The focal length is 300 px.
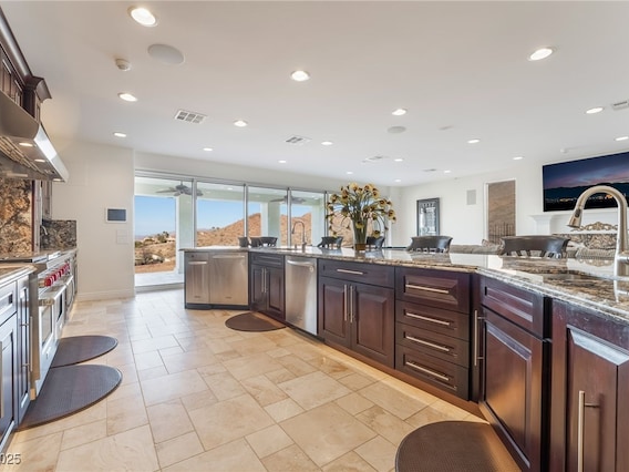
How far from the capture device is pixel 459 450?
5.17ft

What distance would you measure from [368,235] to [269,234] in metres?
4.86

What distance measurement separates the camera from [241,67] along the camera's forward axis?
9.36 feet

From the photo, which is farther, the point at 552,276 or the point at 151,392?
the point at 151,392

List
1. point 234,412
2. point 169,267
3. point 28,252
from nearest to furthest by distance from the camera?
point 234,412, point 28,252, point 169,267

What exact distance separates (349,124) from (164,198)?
170 inches

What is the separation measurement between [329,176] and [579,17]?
6.61 meters

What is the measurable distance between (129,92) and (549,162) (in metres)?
8.22

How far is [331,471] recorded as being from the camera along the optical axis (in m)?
1.42

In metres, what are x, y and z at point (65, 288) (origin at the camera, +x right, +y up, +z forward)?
(-2.43, -0.52, 2.94)

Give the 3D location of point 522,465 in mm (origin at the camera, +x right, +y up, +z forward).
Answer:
(912, -1011, 1337)

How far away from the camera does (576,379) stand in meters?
1.01

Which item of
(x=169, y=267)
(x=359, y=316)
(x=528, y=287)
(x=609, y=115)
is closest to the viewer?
(x=528, y=287)

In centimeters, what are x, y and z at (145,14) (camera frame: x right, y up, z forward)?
(-120, 157, 214)

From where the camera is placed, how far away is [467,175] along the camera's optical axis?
8511mm

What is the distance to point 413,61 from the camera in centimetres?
278

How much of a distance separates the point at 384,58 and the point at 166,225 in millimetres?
5529

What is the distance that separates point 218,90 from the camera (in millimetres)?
3328

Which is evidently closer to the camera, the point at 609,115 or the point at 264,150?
the point at 609,115

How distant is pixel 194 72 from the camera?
2.95 metres

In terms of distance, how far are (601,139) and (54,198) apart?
9.25 metres

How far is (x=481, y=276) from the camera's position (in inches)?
70.0

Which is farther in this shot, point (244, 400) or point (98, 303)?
point (98, 303)
